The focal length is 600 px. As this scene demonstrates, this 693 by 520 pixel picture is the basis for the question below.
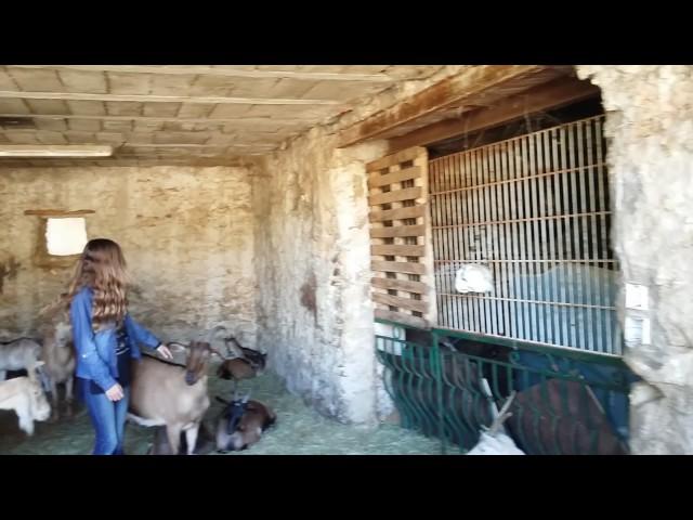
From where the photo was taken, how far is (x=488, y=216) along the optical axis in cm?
413

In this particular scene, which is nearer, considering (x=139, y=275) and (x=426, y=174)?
(x=426, y=174)

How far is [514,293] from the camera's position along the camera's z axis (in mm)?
3951

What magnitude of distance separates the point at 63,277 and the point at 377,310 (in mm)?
4895

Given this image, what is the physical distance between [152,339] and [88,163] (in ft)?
14.1

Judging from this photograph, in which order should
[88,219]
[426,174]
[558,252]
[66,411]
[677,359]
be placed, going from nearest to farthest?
[677,359], [558,252], [426,174], [66,411], [88,219]

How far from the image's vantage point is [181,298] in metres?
8.53

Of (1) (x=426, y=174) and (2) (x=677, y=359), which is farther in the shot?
(1) (x=426, y=174)

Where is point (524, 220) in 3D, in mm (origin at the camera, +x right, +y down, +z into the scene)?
(1128, -250, 3814)

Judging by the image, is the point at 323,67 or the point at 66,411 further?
the point at 66,411

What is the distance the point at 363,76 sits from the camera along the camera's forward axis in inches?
156

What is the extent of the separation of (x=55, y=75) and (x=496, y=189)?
2.88 m

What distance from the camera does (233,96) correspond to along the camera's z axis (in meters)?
4.38

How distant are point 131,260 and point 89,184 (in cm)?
115

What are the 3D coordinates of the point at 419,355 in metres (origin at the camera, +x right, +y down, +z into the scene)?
(0.59, 0.77, 4.86)

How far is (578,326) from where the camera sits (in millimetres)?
3463

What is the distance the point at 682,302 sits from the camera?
8.19 feet

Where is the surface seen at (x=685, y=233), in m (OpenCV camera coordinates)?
(1.40, -0.11, 2.49)

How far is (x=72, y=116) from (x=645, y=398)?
14.9 feet

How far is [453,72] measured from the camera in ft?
11.9

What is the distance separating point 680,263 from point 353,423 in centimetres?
343

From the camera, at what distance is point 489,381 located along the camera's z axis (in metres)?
4.89

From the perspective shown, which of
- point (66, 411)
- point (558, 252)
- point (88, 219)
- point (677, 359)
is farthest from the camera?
point (88, 219)
